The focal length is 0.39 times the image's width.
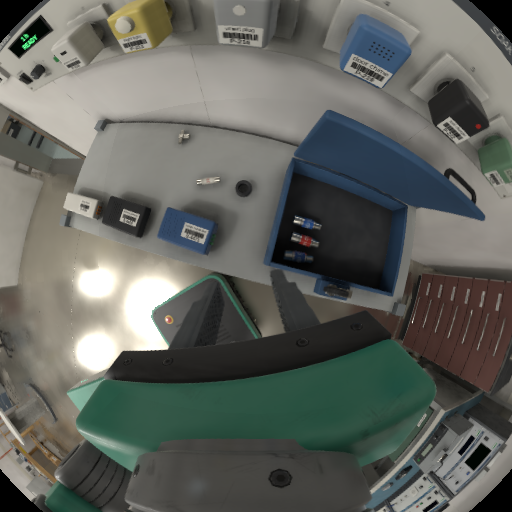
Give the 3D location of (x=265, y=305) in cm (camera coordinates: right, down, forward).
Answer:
(5.9, 30.9, 122.6)

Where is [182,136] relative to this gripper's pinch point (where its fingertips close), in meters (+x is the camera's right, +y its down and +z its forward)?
(-0.168, -0.316, 0.217)

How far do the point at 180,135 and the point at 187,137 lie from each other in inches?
0.78

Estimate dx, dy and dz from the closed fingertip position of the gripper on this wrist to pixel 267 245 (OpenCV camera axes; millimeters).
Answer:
(33, -51, 236)

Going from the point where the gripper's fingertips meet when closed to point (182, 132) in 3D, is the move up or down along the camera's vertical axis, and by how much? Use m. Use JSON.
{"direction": "up", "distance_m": 0.330}

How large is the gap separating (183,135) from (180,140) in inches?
0.58

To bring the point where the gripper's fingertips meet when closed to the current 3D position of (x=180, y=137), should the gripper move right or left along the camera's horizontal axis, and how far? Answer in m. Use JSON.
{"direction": "left", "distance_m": 0.173}

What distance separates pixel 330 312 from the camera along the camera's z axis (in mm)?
1244

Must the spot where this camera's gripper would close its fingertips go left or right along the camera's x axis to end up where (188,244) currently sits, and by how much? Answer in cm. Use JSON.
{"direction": "left", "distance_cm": 12.1}

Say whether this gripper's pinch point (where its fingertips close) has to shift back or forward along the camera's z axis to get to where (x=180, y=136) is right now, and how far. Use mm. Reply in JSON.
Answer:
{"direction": "forward", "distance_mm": 217}

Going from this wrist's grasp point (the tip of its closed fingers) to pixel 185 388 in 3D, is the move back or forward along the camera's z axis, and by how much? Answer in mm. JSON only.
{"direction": "back", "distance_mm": 134}

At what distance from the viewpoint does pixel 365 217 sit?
0.419m

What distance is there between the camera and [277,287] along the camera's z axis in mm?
141

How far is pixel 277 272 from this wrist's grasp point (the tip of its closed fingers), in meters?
0.034

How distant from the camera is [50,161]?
111.5 centimetres

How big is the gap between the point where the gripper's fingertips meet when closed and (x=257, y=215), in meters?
0.265

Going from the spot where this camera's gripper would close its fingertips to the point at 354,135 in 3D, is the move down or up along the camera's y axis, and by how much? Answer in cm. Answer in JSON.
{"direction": "up", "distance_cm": 15.2}

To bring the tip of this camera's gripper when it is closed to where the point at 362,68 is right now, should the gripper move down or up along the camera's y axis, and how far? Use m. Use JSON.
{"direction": "up", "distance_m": 0.178}

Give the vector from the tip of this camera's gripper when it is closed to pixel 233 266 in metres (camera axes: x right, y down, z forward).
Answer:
(-0.039, -0.007, 0.237)
